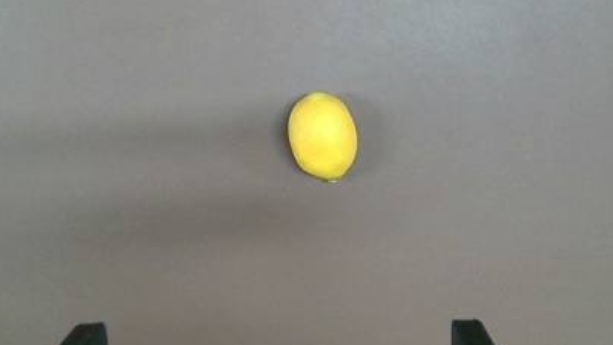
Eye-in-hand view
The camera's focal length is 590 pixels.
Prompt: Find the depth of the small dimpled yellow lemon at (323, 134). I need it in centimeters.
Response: 54.8 cm.

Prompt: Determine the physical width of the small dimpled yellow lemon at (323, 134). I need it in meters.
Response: 0.066 m.

